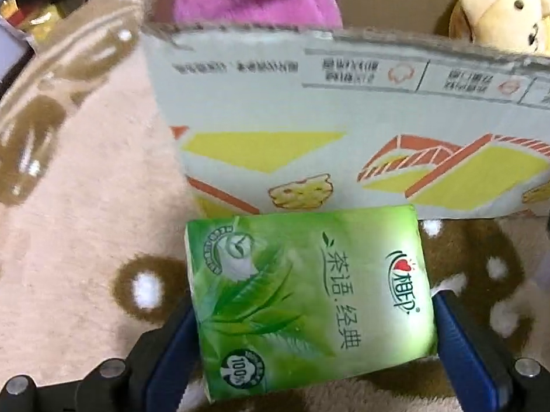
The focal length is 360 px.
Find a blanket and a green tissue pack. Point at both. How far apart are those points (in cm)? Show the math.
Blanket: at (33, 287), depth ≈ 15.4 cm
Green tissue pack: at (310, 299), depth ≈ 9.7 cm
Offset in the image plane ≈ 16.3 cm
Depth offset = 15.4 - 9.7 = 5.7 cm
Straight-line distance = √(offset in the image plane² + depth offset²) = √(16.3² + 5.7²) = 17.3 cm
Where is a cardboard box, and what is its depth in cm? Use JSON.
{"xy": [383, 124], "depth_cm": 11.9}
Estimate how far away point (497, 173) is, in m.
0.149
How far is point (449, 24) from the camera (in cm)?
21.4
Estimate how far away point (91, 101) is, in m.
0.226
